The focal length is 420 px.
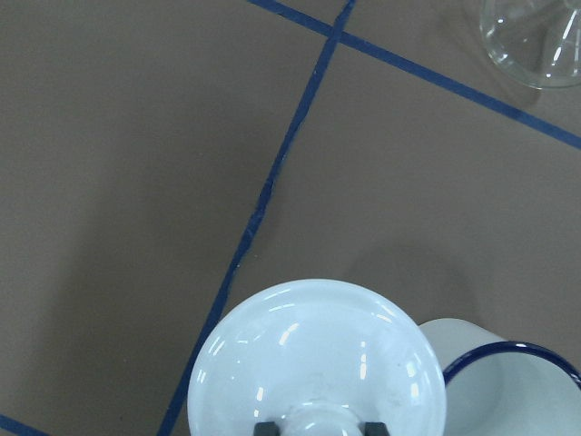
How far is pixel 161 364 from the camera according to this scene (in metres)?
0.35

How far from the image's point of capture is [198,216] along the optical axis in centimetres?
35.5

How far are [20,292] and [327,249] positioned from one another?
0.847 ft

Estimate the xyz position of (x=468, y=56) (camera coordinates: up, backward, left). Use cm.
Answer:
(14.2, -36.6, -15.5)

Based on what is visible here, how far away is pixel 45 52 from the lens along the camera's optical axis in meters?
0.36

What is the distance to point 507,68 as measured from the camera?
0.37m

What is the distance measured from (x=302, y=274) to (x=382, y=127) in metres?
0.14

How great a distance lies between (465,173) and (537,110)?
0.282 feet

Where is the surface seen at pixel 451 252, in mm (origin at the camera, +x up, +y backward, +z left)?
(-28, -361, -138)

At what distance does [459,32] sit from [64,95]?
0.34 meters

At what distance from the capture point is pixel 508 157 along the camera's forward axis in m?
0.36

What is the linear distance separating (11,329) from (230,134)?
0.24 m

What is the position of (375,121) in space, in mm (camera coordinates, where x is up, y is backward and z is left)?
(85, -362, -73)

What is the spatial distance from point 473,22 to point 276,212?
9.42 inches

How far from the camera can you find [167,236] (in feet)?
1.16

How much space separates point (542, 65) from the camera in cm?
36.8

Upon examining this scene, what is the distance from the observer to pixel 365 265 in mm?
359

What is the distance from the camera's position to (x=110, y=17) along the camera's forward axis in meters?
0.36
